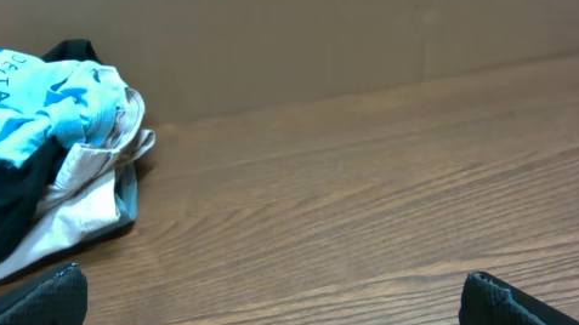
Prompt: Let me know the depth of point (282, 280). Spell it out.
Response: thirteen inches

Prompt: At what distance from the camera does point (43, 120) appear? Spell it out.
Response: thirteen inches

Prompt: how about point (143, 204), is it farther than 20 inches from the camera
Response: no

Prompt: dist point (424, 58) to point (282, 280)? Spell it out.
Response: nineteen inches

